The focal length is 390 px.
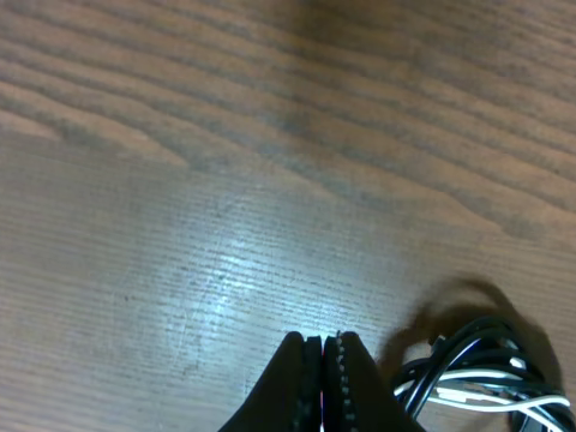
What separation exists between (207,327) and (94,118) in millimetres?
117

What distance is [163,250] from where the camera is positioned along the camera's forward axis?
20.4cm

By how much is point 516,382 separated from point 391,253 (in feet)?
0.28

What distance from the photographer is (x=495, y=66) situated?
17.5 centimetres

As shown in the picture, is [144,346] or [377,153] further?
[144,346]

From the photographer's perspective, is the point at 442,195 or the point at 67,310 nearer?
the point at 442,195

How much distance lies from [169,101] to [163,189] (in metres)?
0.04

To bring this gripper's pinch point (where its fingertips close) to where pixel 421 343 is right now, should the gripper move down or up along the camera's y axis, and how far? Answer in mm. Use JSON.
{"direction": "down", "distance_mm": 37}

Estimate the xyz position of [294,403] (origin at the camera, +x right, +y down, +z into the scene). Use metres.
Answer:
(0.001, 0.031, 0.065)

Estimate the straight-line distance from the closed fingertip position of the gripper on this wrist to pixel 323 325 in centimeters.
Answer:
11.7

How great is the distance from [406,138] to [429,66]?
35 mm

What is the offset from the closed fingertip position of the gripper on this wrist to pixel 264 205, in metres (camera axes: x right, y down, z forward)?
(-0.019, -0.039, 0.101)

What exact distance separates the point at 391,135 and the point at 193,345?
5.94 inches

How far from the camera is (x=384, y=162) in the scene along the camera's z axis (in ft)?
0.62

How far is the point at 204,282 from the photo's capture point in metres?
0.21

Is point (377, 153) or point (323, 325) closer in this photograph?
point (377, 153)

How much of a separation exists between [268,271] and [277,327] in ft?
0.10

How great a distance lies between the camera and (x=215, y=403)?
223 millimetres

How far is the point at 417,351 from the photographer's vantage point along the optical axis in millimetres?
209

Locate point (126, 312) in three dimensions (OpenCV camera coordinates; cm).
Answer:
(-8.4, 5.1, 21.3)

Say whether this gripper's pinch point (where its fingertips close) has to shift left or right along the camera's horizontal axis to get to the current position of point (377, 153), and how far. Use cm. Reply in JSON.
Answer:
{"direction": "right", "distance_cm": 3.6}

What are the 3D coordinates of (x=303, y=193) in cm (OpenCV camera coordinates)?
(0.8, -1.1, 19.4)

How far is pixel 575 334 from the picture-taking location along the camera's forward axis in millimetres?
202

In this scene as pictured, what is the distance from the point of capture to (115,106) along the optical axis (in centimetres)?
18.9

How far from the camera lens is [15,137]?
0.20 metres
